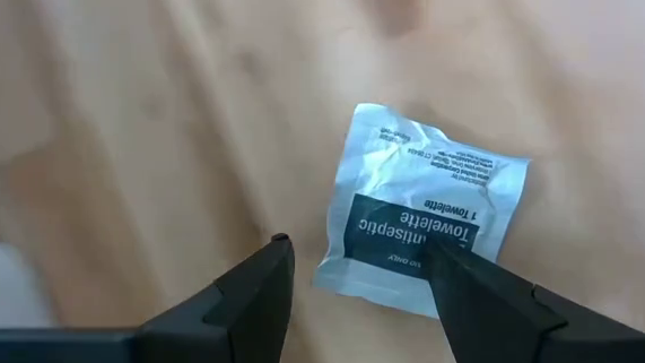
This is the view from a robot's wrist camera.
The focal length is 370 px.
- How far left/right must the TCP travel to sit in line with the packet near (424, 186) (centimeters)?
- right by 1.2 cm
